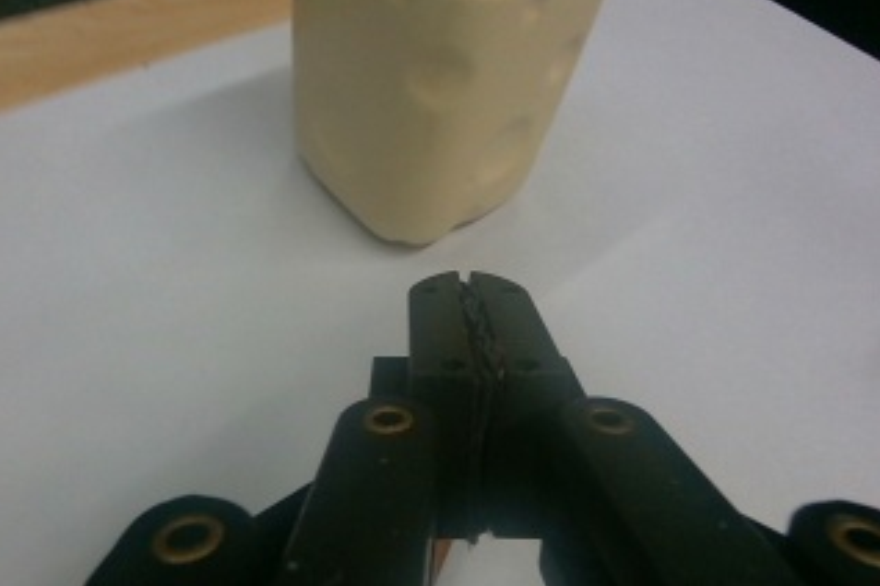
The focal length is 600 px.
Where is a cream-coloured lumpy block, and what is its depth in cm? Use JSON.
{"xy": [438, 51], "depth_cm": 16.8}
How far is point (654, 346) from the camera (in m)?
0.236
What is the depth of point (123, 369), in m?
0.200
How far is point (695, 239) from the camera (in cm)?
27.5
